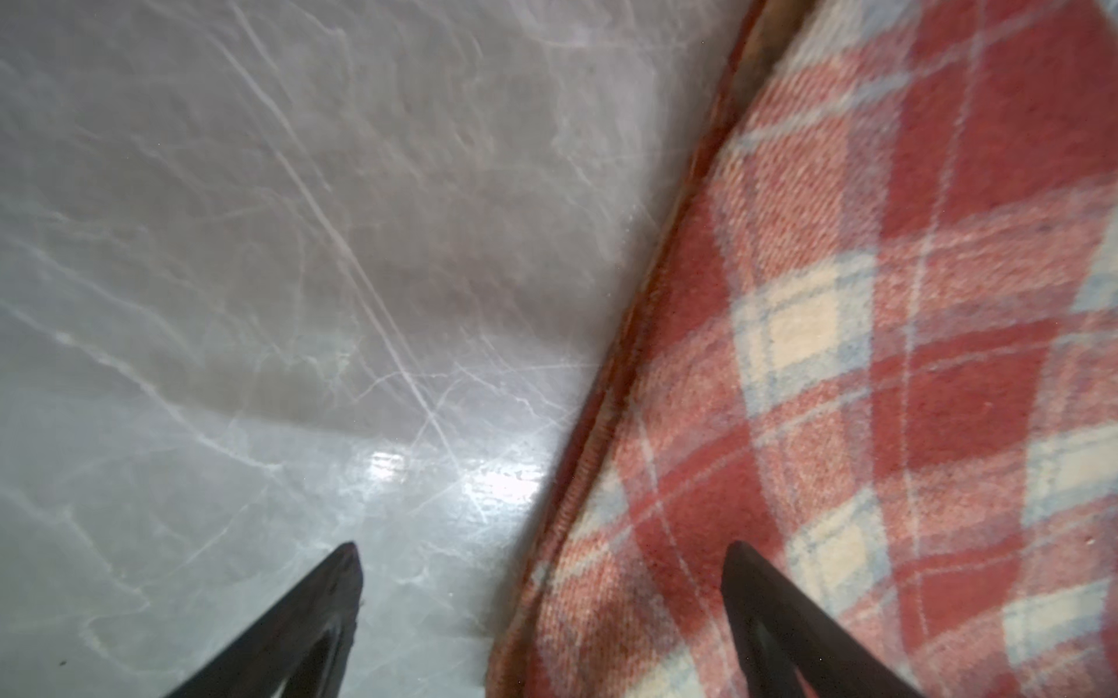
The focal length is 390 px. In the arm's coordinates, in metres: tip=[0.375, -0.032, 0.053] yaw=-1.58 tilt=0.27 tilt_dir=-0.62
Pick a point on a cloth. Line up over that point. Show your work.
Cloth: at (852, 403)
Spot straight below the gripper: (523, 473)
Gap right in the picture: about 0.107 m
Gap up in the picture: about 0.022 m
Picture right, in the arm's axes = (cos(yaw), sin(yaw)) = (cos(-1.58), sin(-1.58)) = (-0.009, -1.000)
Picture up, in the arm's axes = (-sin(yaw), cos(yaw)) = (1.000, -0.009)
Move = gap right * picture right + gap up * picture up = 0.107 * (-0.009, -1.000) + 0.022 * (1.000, -0.009) = (0.021, -0.107) m
Target = tip + move = (0.375, -0.032) + (0.021, -0.107) = (0.396, -0.139) m
Length of the move = sqrt(0.021^2 + (-0.107)^2) = 0.109 m
Lined up to begin with (within 0.02 m)? 0.109 >= 0.02, so no
